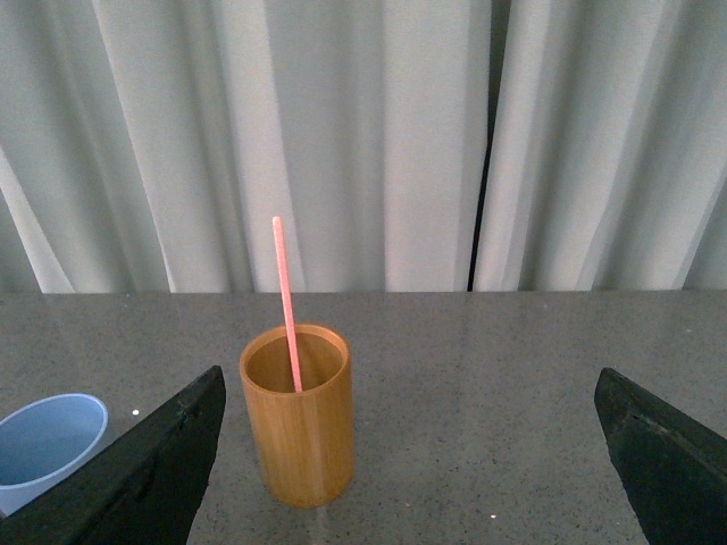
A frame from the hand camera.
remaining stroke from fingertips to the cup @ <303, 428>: 14 cm
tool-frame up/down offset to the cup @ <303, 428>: Down 18 cm
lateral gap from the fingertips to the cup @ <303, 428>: Left 5 cm
